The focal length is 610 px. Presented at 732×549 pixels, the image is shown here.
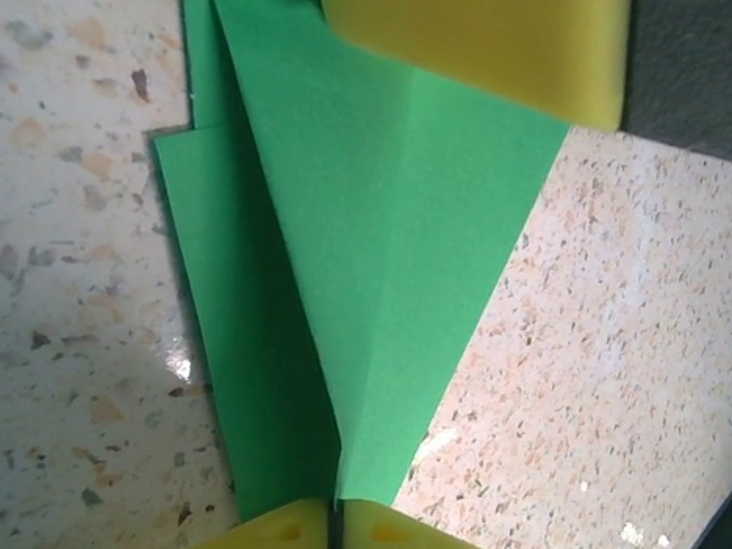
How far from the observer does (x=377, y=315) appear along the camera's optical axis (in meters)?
0.110

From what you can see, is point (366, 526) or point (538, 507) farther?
point (538, 507)

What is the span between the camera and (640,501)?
0.768ft

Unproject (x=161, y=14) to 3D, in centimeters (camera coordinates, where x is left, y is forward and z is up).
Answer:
(2.5, 7.4, 3.1)

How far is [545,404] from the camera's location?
0.163m

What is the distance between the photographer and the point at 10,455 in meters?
0.068

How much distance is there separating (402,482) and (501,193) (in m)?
0.063

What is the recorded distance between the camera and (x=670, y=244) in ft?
0.673

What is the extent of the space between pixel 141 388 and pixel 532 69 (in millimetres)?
61

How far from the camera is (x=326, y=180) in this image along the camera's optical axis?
93 mm

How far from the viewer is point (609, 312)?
0.181m

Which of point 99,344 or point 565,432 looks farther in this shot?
point 565,432

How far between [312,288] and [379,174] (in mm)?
23

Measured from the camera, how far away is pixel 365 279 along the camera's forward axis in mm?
104

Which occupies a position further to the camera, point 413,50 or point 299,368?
point 299,368

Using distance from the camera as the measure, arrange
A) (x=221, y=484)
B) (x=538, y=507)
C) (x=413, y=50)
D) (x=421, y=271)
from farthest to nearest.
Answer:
(x=538, y=507) > (x=421, y=271) > (x=221, y=484) > (x=413, y=50)

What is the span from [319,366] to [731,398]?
0.276 m

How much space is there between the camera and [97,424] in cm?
7.5

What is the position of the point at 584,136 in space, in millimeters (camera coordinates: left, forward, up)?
(-52, 152, 33)

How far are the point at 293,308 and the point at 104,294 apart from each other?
0.096 ft

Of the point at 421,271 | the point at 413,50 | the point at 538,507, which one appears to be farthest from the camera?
the point at 538,507

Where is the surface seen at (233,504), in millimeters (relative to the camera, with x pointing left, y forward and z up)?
(21, 94, -36)
